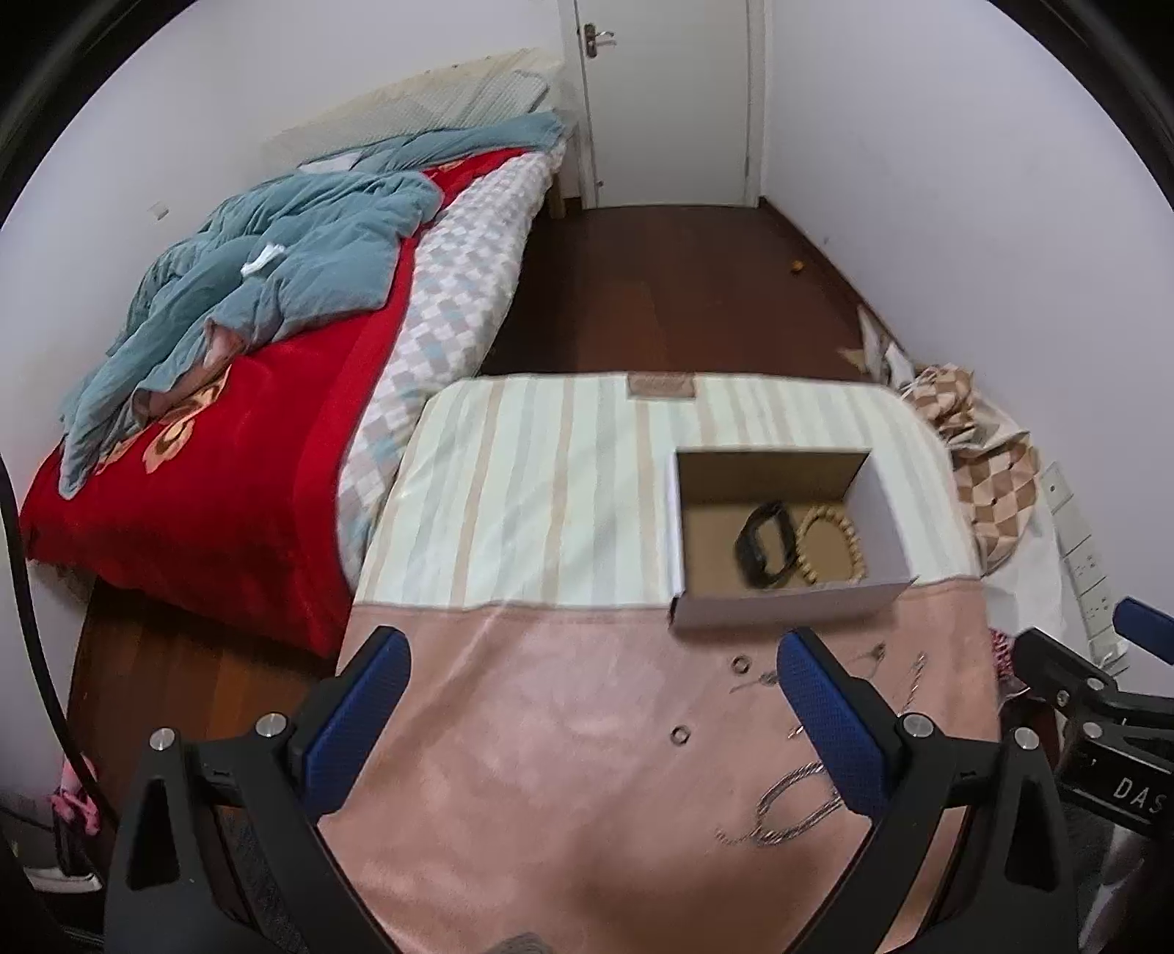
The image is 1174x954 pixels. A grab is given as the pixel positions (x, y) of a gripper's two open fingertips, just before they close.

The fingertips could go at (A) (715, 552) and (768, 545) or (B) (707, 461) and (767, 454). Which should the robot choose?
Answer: A

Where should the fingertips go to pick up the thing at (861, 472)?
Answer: [[729, 570], [812, 551]]

